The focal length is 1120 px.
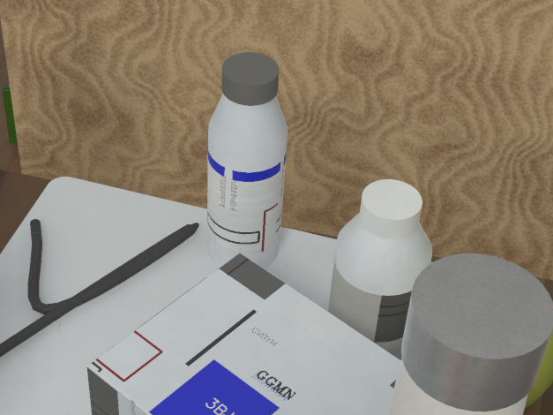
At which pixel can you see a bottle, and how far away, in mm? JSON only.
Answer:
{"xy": [246, 162], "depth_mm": 600}

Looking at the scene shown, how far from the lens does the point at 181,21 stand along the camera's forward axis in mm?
984

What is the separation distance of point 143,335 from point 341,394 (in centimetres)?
9.7

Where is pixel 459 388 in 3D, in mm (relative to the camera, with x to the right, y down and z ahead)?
(38, 37, 229)

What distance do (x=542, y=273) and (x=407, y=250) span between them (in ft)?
1.829

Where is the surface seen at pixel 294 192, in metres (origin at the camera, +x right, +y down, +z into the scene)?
(0.017, -0.015, 1.083)

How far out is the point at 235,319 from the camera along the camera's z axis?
0.535m

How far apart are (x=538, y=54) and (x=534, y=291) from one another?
0.718m

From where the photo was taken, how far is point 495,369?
224 millimetres

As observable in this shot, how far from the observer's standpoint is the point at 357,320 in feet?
1.899

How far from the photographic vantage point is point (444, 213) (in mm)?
1056

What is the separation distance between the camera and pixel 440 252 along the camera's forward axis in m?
1.089

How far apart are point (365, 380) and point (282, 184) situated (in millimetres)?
156

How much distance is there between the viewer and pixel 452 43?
93.4cm

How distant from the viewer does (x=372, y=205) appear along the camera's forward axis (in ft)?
1.796
